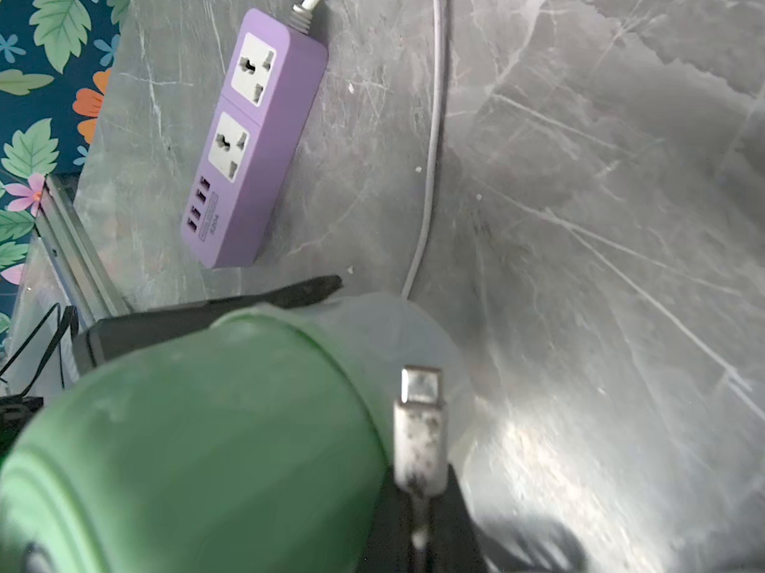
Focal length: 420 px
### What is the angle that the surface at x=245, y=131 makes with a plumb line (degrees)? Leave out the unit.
85

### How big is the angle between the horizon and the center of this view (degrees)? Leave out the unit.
53

